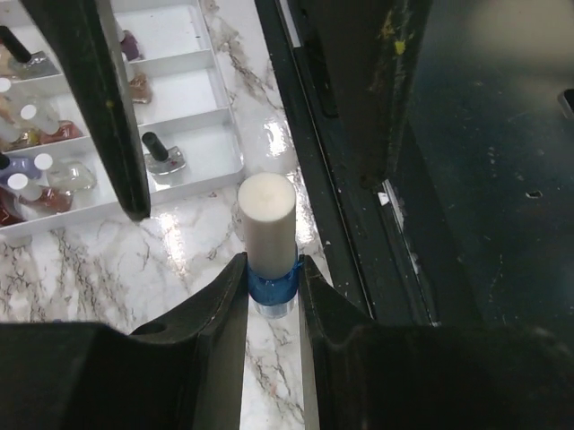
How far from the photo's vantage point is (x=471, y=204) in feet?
1.457

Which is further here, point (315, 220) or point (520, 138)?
point (520, 138)

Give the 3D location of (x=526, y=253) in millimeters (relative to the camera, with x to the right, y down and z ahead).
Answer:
(298, 42, 437)

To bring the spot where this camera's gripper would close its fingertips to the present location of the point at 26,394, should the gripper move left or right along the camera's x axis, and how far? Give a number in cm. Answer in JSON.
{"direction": "left", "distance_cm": 1.7}

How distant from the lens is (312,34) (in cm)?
47.5

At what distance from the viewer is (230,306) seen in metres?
0.097

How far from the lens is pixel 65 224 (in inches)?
14.40

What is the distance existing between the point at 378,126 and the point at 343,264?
1.091ft

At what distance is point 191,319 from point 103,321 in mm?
331

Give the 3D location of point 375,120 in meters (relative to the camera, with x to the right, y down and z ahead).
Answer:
(0.021, -0.024, 0.084)

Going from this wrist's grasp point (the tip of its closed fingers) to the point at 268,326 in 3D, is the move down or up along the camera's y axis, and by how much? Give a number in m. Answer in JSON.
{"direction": "down", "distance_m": 0.096}

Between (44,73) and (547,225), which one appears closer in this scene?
(44,73)

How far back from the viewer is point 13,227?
33.6 cm

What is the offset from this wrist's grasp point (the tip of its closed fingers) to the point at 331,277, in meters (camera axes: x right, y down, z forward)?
(0.054, 0.047, 0.251)

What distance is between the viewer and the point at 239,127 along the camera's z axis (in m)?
0.430

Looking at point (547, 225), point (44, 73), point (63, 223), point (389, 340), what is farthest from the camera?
point (547, 225)

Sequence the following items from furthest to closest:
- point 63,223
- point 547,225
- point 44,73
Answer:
point 547,225, point 44,73, point 63,223

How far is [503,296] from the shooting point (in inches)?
16.51

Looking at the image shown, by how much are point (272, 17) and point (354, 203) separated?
0.283 meters

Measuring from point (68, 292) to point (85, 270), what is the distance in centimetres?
2.7

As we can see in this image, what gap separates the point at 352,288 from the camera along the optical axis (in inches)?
15.74

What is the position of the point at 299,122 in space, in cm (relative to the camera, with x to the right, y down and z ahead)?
(1.2, -12.2, 44.3)

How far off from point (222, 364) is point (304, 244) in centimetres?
32.0

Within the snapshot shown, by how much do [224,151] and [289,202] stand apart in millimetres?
345

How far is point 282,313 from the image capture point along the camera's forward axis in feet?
0.461

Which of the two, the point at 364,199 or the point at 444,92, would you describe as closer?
the point at 364,199

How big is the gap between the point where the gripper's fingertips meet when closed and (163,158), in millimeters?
260
